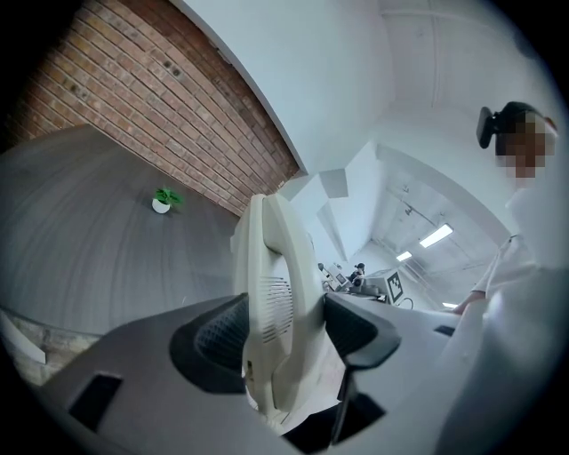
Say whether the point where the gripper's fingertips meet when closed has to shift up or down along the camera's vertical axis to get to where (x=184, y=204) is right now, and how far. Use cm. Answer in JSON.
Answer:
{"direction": "up", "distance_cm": 16.0}

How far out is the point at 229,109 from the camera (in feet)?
1.89

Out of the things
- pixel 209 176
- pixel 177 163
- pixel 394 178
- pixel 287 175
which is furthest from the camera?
pixel 394 178

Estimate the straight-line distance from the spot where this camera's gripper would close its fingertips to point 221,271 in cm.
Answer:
40.7

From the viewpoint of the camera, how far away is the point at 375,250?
505.2cm

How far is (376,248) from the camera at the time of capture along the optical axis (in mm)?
5062

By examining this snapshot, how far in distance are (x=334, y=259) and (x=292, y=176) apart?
352.6 cm

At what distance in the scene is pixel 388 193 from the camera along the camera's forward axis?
257.6 centimetres

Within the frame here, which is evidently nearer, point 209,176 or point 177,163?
point 177,163

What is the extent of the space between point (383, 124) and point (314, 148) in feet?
3.02

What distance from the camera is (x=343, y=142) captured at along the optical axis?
0.97m

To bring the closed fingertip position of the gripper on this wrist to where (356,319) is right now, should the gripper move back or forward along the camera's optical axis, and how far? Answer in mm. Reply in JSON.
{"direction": "back", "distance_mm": 54}

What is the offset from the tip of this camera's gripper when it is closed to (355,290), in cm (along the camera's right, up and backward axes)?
(14.7, -8.5, -15.0)

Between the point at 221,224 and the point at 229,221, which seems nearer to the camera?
the point at 221,224

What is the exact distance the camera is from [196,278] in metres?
0.32

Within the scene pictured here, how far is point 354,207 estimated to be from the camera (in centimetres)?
203.2

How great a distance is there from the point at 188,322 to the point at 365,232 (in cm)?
455.8

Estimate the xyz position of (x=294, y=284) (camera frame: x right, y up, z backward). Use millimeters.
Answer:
(7, -38, -85)

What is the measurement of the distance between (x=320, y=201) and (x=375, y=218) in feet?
10.62

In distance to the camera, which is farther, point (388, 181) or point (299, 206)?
point (388, 181)

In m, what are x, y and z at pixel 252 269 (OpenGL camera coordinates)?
(-0.024, -0.031, -0.095)

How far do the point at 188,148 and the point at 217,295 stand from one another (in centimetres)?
76.2

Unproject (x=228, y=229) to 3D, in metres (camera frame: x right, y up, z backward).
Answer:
(-0.324, -0.013, -0.731)

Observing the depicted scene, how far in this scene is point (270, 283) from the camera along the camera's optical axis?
9.7 cm

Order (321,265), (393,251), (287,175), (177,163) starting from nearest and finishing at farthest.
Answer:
1. (177,163)
2. (287,175)
3. (321,265)
4. (393,251)

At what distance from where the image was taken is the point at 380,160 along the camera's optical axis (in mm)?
1120

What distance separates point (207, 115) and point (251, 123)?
26.4 centimetres
